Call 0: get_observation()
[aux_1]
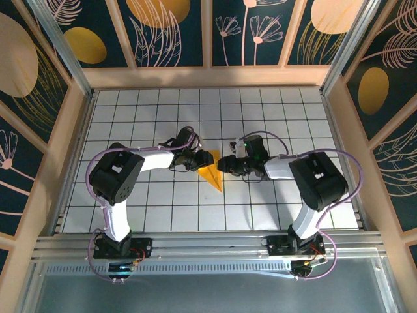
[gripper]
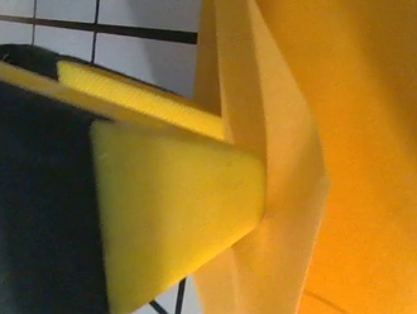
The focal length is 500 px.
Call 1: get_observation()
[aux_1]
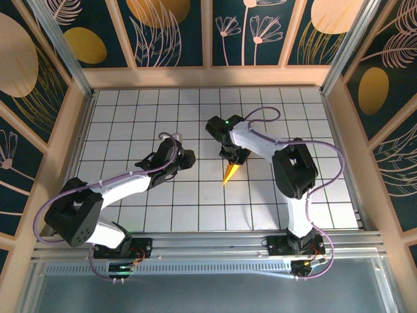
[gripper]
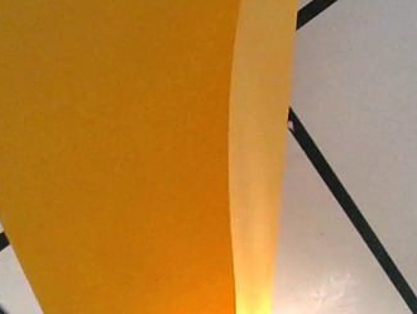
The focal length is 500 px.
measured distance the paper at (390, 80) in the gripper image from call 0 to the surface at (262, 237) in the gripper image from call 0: 4.4cm
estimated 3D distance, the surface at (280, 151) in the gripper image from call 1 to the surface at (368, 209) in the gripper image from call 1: 3.5cm
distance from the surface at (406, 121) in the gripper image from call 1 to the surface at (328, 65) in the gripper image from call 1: 2.9cm
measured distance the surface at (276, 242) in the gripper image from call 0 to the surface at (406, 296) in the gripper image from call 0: 3.0cm
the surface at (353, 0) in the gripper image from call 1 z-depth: 13.8cm
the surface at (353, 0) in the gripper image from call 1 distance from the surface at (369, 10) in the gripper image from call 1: 0.5cm
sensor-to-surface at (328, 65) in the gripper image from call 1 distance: 14.0cm
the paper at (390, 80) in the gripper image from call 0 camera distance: 10.6cm
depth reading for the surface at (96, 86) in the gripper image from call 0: 14.1cm
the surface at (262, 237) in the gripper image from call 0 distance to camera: 11.1cm
